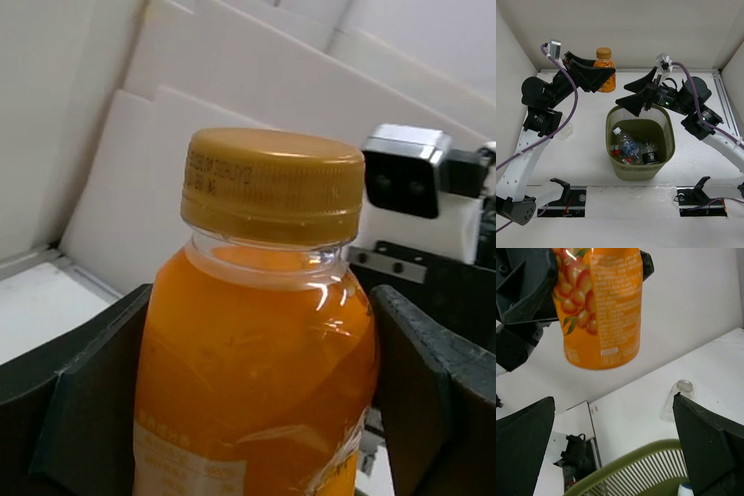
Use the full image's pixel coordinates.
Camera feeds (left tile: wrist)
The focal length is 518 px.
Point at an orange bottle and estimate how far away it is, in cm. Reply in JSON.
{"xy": [256, 350], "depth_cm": 10.5}
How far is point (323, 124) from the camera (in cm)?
86.8
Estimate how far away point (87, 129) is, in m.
0.95
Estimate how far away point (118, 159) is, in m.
0.98
